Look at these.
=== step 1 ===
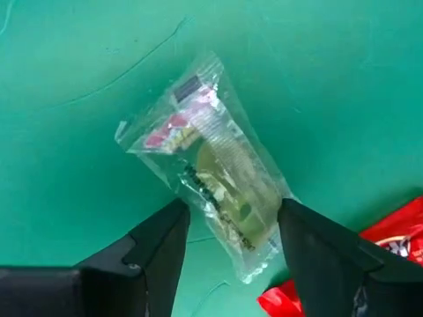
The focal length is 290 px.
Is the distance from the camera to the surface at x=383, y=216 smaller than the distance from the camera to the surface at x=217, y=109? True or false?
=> false
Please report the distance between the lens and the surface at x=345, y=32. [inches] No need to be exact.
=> Its depth is about 4 inches.
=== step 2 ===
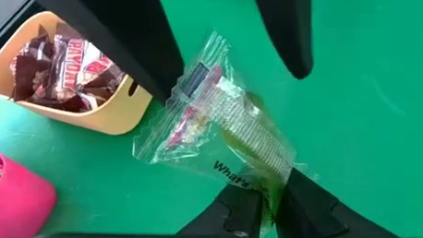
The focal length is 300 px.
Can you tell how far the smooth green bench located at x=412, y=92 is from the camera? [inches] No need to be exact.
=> The depth is 10 inches.
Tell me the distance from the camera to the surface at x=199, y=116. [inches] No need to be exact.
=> 3 inches, roughly.
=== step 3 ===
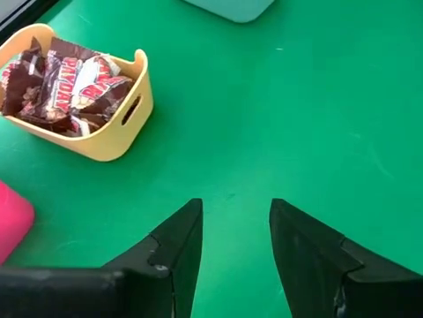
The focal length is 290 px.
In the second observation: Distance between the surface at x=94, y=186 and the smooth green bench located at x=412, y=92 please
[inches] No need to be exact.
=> The distance is about 11 inches.
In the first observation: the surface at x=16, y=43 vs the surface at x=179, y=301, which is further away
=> The surface at x=179, y=301 is the more distant one.
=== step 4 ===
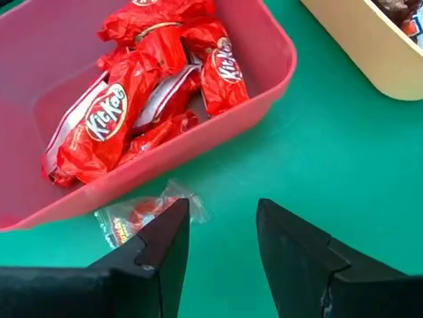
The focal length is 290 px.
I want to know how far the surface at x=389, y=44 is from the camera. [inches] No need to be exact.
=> It's 6 inches away.
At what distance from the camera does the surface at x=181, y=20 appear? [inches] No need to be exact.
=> That's 7 inches.
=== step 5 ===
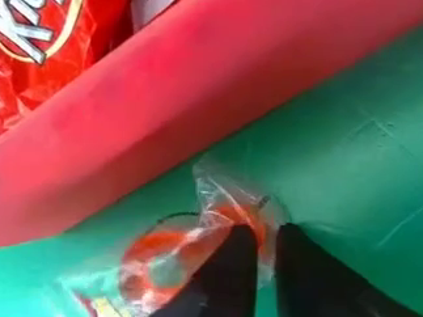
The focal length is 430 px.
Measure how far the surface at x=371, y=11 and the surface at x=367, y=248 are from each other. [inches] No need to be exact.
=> Approximately 2 inches.
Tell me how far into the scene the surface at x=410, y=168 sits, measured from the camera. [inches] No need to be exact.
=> Approximately 4 inches.
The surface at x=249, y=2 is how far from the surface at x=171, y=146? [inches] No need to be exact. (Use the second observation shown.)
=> Just about 12 inches.
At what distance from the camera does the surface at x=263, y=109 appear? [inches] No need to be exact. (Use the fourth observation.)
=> It's about 6 inches away.
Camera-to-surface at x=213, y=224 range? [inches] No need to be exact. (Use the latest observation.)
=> Roughly 5 inches from the viewpoint.
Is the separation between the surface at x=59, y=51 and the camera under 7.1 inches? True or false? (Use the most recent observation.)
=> true
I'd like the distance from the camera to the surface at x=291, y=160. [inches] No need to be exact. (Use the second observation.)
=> I'd say 4 inches.
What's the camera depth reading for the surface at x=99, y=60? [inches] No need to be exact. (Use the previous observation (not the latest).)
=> 8 inches from the camera.
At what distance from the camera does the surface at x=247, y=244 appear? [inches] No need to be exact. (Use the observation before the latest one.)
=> The surface at x=247, y=244 sits about 8 inches away.
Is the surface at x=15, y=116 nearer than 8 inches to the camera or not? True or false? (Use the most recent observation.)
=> true
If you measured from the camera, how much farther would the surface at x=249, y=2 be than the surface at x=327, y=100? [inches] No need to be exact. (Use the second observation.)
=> The surface at x=249, y=2 sits 3 inches further back.
